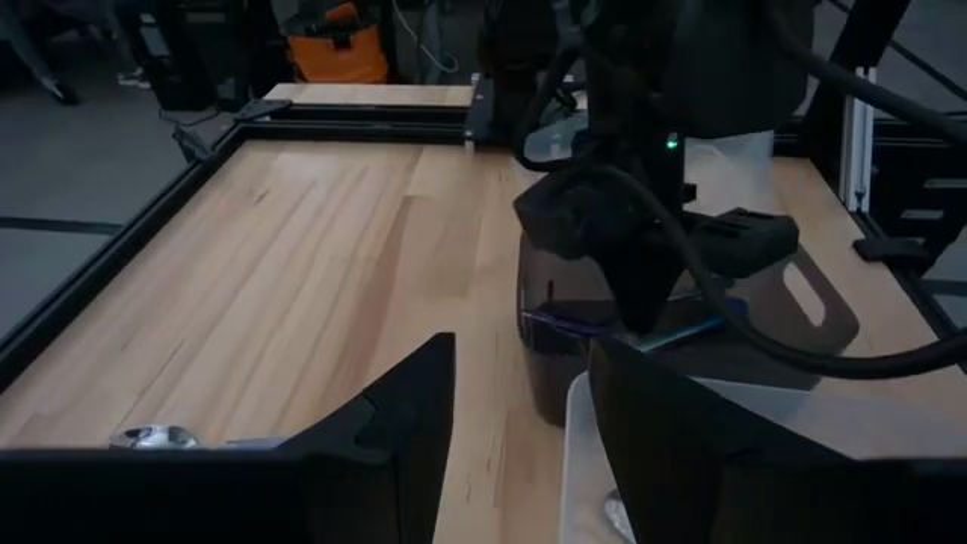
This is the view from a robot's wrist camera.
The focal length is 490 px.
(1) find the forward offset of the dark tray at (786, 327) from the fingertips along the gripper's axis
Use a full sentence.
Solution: Along where the gripper points, the separation between its tips and the dark tray at (786, 327) is 21.8 cm.
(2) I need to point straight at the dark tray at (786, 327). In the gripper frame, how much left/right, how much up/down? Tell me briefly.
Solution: The gripper should go 20.3 cm right and 9.7 cm down.
